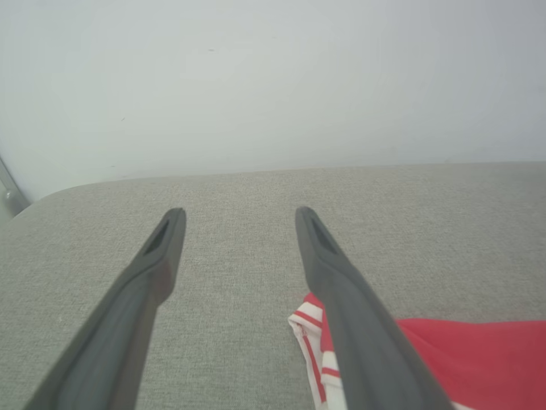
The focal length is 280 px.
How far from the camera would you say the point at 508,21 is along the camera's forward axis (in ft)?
1.604

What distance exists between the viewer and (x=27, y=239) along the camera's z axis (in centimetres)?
31.8

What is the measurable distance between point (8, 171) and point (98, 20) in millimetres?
472

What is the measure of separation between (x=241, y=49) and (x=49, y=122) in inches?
18.19

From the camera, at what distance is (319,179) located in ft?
1.334

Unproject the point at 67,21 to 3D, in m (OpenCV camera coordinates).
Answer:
(-0.382, -0.343, 0.465)

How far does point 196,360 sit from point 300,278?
106 millimetres

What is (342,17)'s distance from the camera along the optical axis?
1.581 feet

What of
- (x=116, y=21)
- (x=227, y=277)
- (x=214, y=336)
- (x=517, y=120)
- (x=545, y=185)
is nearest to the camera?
(x=214, y=336)

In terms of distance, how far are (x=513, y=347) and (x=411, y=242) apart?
0.120 metres

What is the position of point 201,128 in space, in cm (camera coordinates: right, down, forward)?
(-15.5, -16.7, 59.4)

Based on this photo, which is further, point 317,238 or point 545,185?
point 545,185

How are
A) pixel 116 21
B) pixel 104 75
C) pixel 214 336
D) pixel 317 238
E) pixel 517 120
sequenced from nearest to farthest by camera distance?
pixel 317 238 → pixel 214 336 → pixel 116 21 → pixel 104 75 → pixel 517 120

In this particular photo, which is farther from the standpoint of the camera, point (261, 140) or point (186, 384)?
point (261, 140)

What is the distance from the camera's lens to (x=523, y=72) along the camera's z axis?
54.0 centimetres

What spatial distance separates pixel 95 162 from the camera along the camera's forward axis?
637mm

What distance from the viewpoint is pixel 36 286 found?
0.820 ft

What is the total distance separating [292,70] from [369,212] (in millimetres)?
344

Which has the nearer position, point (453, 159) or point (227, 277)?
point (227, 277)

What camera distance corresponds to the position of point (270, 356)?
196mm

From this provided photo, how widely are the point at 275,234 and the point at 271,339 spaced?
0.114m

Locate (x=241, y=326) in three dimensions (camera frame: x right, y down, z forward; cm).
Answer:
(-2.4, 9.3, 21.4)

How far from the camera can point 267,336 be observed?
0.208m
